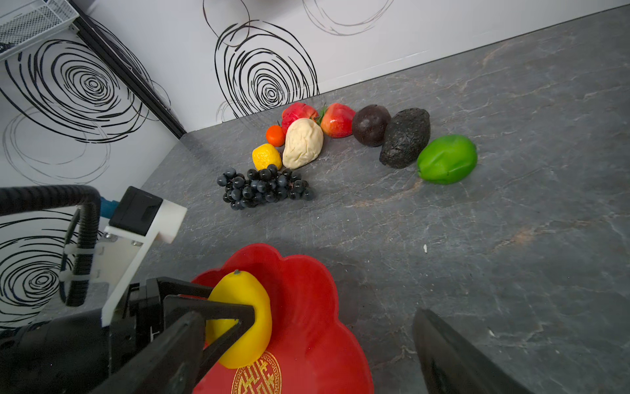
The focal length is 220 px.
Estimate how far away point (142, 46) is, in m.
0.660
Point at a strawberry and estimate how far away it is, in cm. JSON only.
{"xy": [298, 111], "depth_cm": 41.5}
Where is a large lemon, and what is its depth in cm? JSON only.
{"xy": [239, 288], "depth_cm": 22.6}
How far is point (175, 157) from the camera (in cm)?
70.6
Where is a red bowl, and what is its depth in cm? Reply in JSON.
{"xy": [313, 359], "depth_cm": 21.9}
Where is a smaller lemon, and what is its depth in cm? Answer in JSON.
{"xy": [265, 155], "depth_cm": 40.5}
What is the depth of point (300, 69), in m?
0.577
